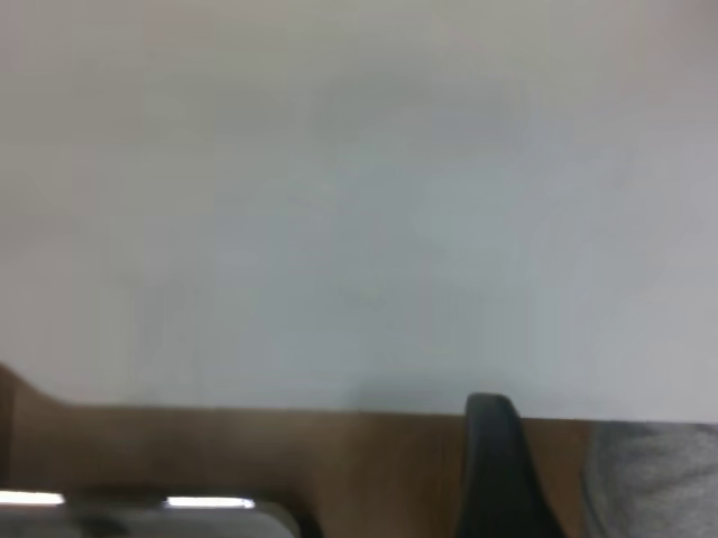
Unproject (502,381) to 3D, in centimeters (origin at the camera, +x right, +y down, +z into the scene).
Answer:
(8.4, 6.0, 38.4)

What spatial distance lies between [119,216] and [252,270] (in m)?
0.081

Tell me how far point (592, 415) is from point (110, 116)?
1.055 feet

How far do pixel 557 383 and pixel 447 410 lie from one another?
0.064 metres

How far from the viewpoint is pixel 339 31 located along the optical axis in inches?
16.15

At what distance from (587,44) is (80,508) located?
1.275ft

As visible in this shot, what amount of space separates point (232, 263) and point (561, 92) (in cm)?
22.1

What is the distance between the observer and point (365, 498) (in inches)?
14.48

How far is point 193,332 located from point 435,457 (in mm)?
150

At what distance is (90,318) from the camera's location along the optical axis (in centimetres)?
37.7

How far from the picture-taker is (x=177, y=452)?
366 mm

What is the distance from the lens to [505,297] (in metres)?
0.391

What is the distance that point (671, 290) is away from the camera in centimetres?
39.7

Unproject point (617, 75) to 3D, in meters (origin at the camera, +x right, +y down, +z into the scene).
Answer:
(0.160, -0.121, 0.416)

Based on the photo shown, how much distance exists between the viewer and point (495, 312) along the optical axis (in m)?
0.390

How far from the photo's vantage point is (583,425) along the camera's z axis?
38.0 cm

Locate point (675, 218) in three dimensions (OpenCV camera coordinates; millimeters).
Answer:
(190, -33, 404)

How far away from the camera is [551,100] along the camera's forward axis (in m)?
0.411
